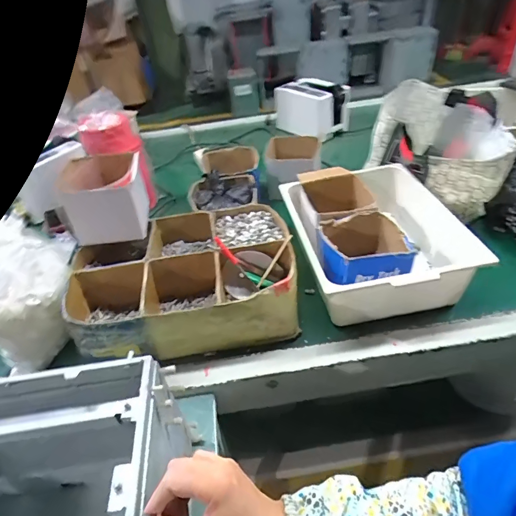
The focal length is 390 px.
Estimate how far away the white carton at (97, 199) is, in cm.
76.3
